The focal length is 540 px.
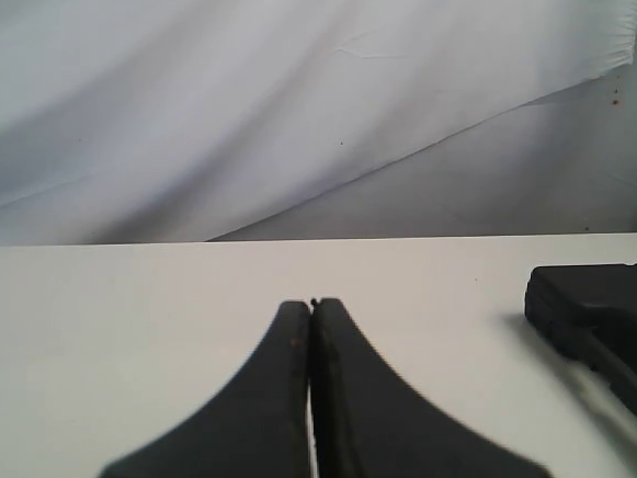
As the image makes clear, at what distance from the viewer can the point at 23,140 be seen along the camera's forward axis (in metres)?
0.797

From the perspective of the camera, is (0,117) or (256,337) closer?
(256,337)

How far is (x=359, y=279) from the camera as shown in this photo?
62.6 centimetres

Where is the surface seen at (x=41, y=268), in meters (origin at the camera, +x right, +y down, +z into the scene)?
(-0.323, 0.034, 0.627)

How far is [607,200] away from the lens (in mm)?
1131

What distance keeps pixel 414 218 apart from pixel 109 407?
73.4 centimetres

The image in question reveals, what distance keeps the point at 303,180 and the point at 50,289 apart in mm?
473

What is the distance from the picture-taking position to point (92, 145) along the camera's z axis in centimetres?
82.3

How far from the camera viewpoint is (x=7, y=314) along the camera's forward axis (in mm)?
537

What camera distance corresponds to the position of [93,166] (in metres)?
0.836

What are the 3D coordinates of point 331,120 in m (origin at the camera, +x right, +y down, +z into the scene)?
(0.022, -0.203, 0.911)

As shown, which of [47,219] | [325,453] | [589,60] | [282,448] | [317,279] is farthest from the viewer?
[589,60]

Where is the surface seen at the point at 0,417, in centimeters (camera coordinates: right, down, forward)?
(-23.8, 13.3, 40.9)

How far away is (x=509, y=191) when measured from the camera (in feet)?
3.520

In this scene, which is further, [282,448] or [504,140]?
[504,140]

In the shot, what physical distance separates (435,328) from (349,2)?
0.558 m

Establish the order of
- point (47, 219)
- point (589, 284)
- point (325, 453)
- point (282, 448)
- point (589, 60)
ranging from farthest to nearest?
1. point (589, 60)
2. point (47, 219)
3. point (589, 284)
4. point (325, 453)
5. point (282, 448)

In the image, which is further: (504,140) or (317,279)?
(504,140)

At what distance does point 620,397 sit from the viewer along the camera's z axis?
42.3 centimetres

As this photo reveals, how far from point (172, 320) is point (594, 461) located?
1.221ft

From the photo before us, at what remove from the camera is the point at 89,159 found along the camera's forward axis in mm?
830

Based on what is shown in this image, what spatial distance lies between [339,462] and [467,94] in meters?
0.976

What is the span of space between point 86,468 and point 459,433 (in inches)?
14.57
